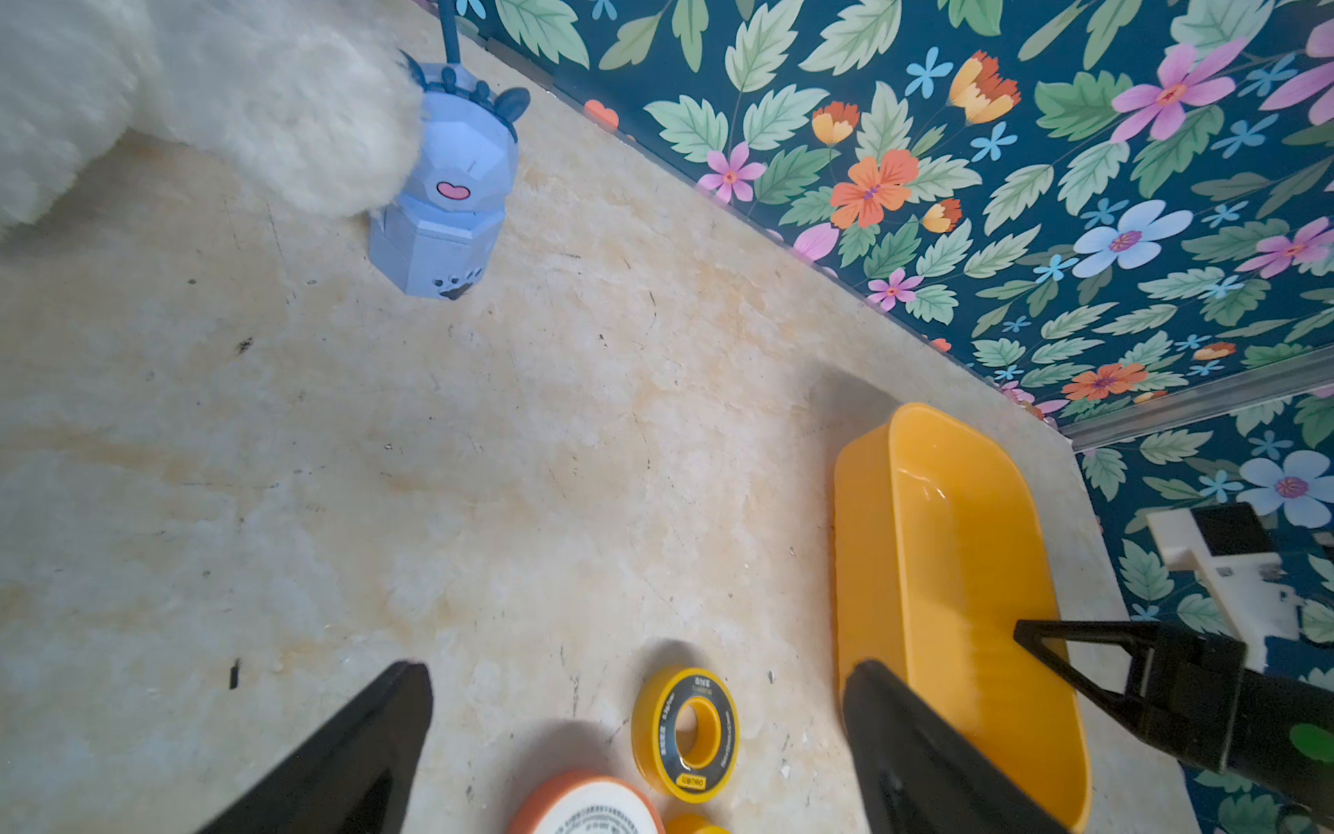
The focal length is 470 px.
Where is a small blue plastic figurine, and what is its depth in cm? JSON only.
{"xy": [438, 230], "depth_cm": 21.5}
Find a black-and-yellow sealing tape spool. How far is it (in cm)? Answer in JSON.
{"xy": [688, 774], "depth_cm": 22.5}
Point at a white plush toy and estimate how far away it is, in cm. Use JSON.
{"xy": [280, 85], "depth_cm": 13.4}
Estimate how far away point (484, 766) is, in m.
0.199
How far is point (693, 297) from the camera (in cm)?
37.7
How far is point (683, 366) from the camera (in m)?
0.343
